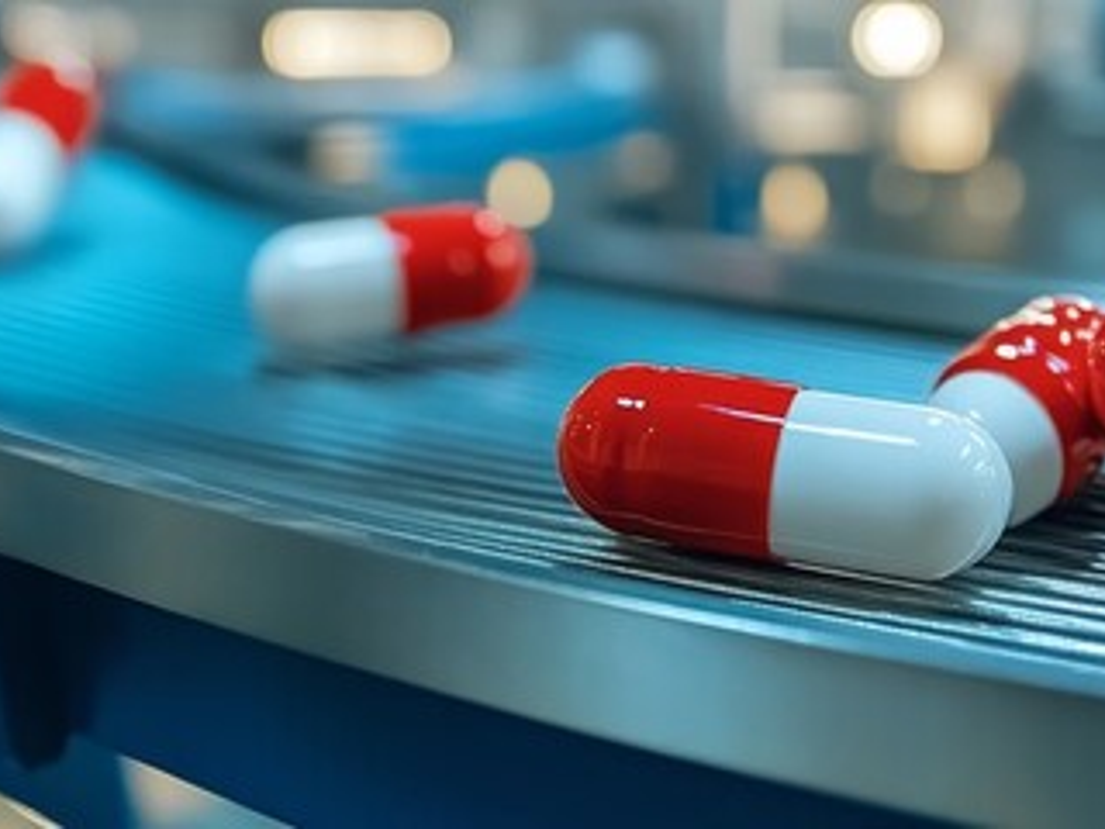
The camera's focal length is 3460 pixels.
[request] What's the range from the camera to the capsule located at [782, 471]? (in millimeters)
[reply] 142 mm
[request] Before I do anything, I need to know how wide the capsule located at [782, 471] is. (in millimeters)
[reply] 7 mm
[request] Compute the real length of the capsule located at [782, 471]. (in millimeters)
[reply] 19 mm
